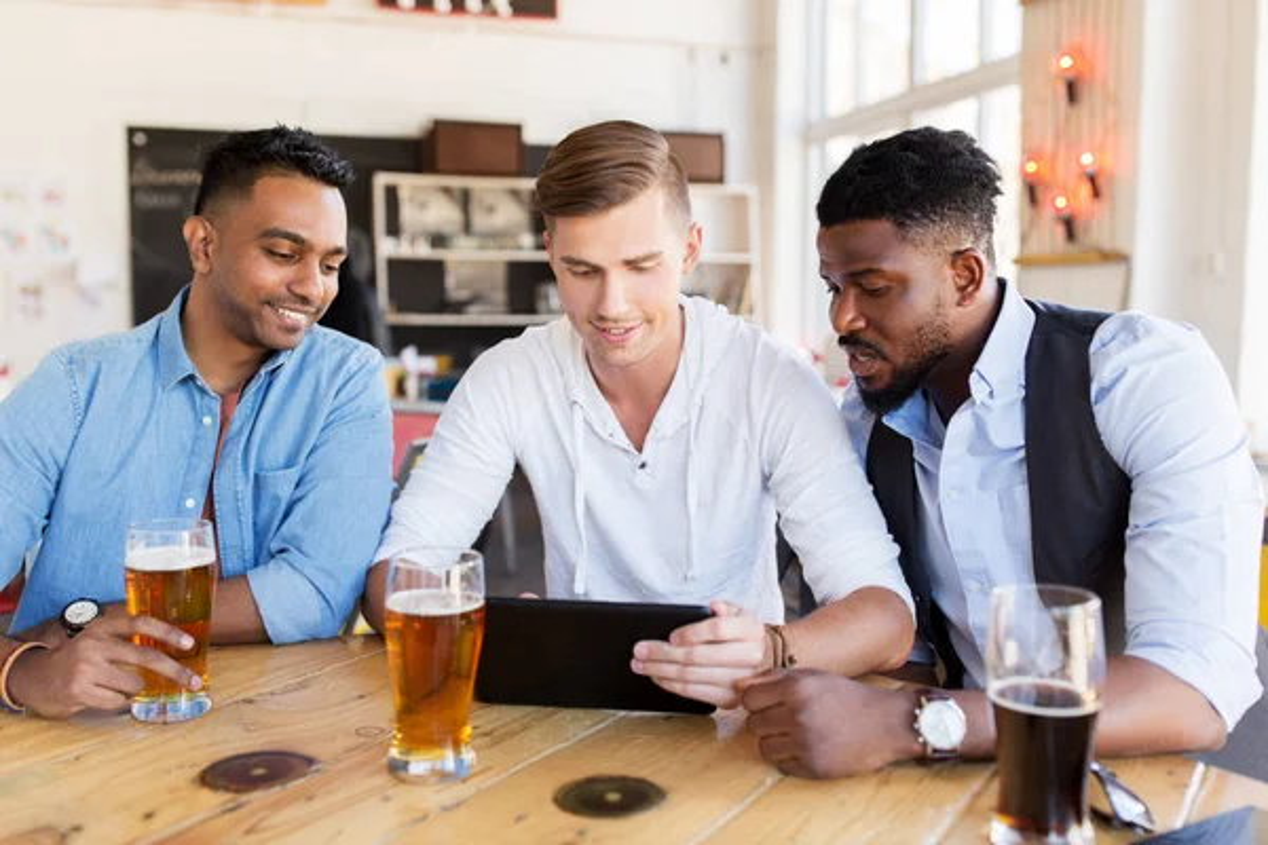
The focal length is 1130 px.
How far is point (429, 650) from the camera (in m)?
1.072
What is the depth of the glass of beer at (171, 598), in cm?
124.6
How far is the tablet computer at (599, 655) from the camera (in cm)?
124.9
